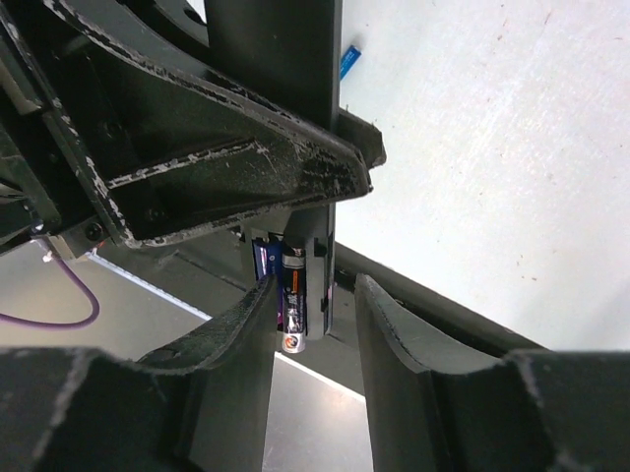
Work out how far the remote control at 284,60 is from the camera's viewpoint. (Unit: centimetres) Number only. 10.9
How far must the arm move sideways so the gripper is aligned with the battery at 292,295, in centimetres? left by 0.9
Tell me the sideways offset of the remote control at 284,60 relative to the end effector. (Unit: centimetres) left by 0.9
